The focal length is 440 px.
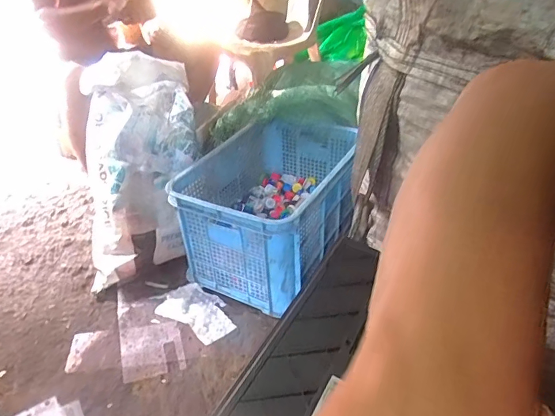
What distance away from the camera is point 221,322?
1.120 m

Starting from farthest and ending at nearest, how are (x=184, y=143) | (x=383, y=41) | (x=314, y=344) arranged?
(x=184, y=143), (x=383, y=41), (x=314, y=344)

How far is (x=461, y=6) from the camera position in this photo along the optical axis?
0.583 metres

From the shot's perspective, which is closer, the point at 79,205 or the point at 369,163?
the point at 369,163

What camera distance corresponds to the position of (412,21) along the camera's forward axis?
2.251ft

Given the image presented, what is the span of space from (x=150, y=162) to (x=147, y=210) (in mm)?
128

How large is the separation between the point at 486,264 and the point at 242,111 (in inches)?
56.21

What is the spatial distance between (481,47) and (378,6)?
10.51 inches

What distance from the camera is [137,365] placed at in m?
1.011

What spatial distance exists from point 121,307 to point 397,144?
0.826 metres

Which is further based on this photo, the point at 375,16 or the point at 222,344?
the point at 222,344

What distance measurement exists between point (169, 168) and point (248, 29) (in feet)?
2.881

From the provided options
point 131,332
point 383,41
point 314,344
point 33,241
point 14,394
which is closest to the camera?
point 314,344

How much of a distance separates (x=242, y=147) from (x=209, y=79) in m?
0.461

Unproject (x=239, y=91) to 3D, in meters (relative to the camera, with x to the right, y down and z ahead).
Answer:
(-0.176, -0.536, 2.028)

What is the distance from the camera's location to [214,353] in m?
1.037

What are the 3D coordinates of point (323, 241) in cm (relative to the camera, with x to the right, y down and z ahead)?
(11.8, 8.5, 113.8)

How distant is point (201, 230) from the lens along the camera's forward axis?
1093 millimetres

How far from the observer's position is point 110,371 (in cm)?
99.1

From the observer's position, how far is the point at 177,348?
1.058 meters

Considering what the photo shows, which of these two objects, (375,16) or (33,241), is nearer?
(375,16)

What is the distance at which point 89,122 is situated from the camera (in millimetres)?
1224

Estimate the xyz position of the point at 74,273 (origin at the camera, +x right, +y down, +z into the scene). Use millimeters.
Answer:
(-604, 194, 1297)
